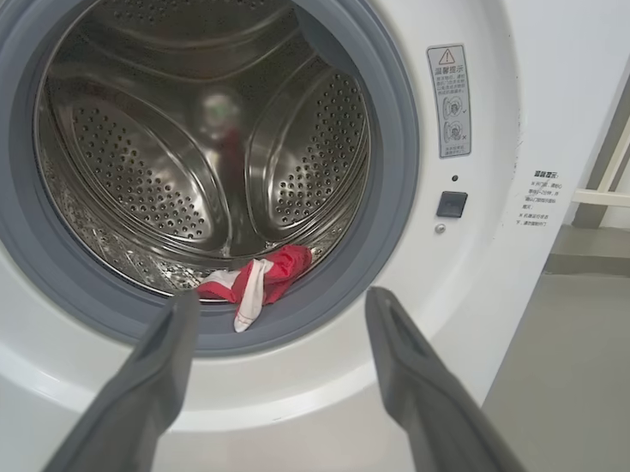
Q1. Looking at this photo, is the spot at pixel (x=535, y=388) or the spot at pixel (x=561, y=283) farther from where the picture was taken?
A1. spot at pixel (x=561, y=283)

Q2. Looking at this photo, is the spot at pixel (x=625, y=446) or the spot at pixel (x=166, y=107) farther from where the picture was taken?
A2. spot at pixel (x=625, y=446)

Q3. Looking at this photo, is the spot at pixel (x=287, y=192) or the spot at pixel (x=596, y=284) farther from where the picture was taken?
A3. spot at pixel (x=596, y=284)

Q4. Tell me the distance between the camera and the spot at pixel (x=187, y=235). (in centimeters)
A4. 71.6

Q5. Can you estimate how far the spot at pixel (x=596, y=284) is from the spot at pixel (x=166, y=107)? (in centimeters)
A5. 140.9

